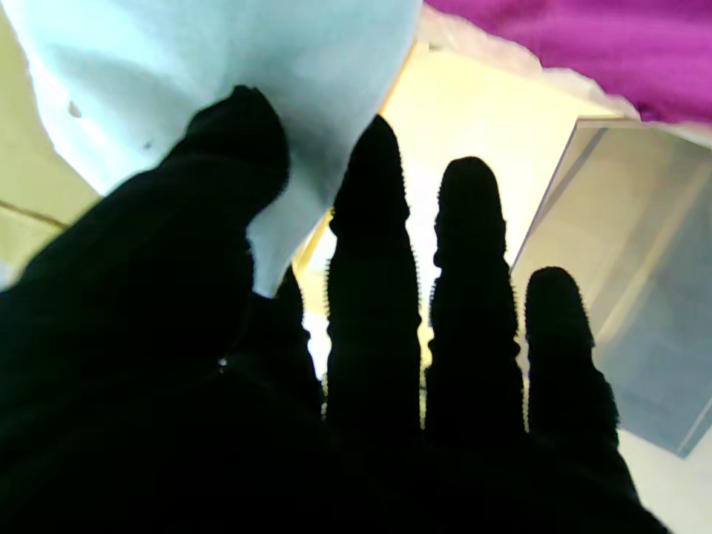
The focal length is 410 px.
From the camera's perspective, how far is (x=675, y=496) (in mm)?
563

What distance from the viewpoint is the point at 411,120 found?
608 mm

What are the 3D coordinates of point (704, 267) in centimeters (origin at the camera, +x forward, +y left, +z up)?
(51.1, -45.7, -0.1)

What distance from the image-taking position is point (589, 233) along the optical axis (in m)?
0.570

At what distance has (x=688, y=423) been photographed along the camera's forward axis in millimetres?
540

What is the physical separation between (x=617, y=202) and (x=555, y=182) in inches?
3.38

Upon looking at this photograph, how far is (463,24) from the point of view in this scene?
428mm

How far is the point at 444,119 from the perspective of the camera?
595 millimetres

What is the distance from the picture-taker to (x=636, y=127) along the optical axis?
1.676 feet

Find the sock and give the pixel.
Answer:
(218, 81)

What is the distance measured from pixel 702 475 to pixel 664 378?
0.145 m

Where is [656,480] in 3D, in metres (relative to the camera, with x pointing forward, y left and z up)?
(0.573, -0.437, -0.310)

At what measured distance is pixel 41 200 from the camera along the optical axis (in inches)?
8.70

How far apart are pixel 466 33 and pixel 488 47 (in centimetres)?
4.2

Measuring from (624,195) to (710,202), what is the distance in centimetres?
9.8
